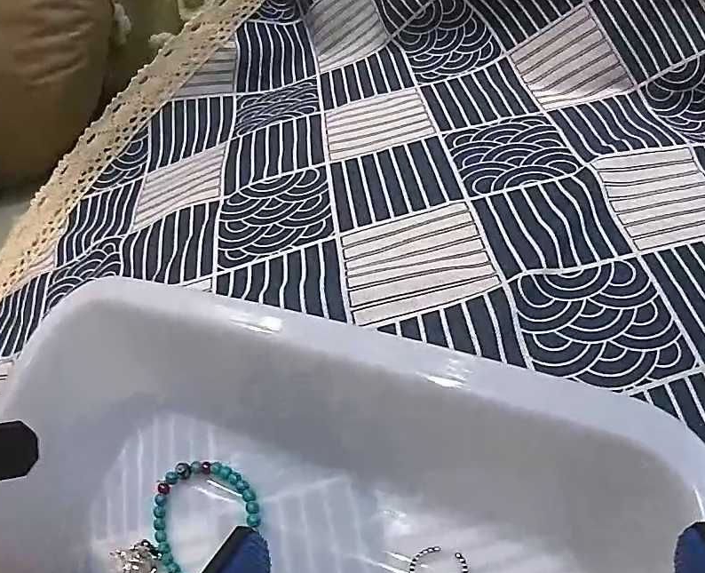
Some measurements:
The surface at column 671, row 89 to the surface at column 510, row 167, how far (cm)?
About 13.9 centimeters
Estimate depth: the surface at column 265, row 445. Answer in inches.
About 9.1 inches
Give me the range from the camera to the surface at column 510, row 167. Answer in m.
About 0.317 meters
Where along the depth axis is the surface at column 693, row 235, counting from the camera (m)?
About 0.252 meters
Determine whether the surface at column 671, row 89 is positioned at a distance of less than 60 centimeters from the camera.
Yes
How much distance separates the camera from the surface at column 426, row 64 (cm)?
About 41.8 centimeters
